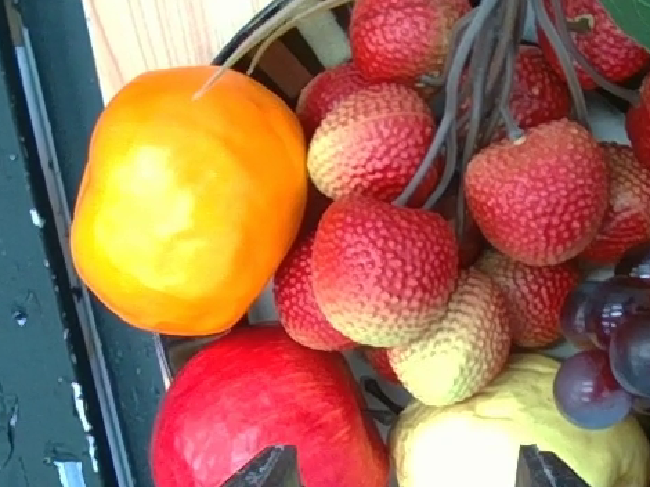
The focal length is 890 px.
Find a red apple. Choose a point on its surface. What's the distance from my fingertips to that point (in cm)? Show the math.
Where the fingertips would meet: pixel (403, 468), depth ≈ 14.9 cm
Red apple: pixel (262, 393), depth ≈ 26.4 cm
Ahead = object depth − fingertip depth = 26.4 − 14.9 = 11.5 cm
Right of the fingertips ≈ -4.2 cm
Down from the fingertips ≈ -0.9 cm
Total distance = √(ahead² + right² + down²) = √(11.5² + (-4.2)² + (-0.9)²) = 12.3 cm
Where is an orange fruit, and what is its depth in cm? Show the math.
Location: (194, 179)
Opposite edges: (161, 332), (220, 77)
Size in the image = √((220 − 161)² + (332 − 77)²) = 262 px
True size ≈ 7.4 cm
Distance = focal length × true size / size in the image = 890 × 7.4 / 262 = 25.1 cm
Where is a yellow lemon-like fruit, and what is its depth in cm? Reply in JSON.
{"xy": [452, 442], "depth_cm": 26.0}
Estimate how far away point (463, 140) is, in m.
0.24
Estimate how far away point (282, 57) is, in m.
0.29
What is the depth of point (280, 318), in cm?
26.7
